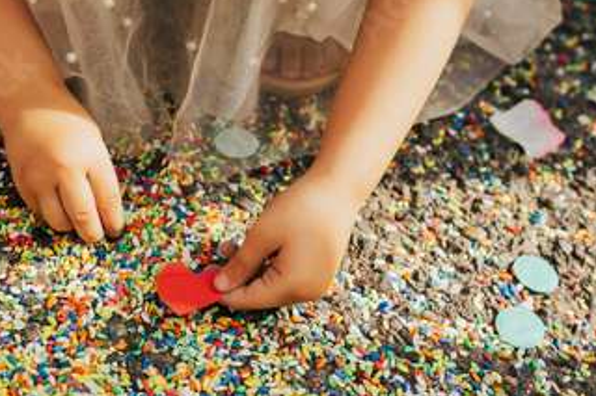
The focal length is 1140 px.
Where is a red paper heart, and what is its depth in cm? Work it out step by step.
Location: (187, 289)
Opposite edges: (159, 283), (222, 294)
Span in the image = sqrt((222 - 159)^2 + (294 - 283)^2) = 64 px
True span: about 4.0 cm
Depth = focal length * true span / span in the image = 1140 * 4.0 / 64 = 71.2 cm
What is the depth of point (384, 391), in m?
0.69
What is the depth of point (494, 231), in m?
0.78
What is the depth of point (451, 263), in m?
0.76
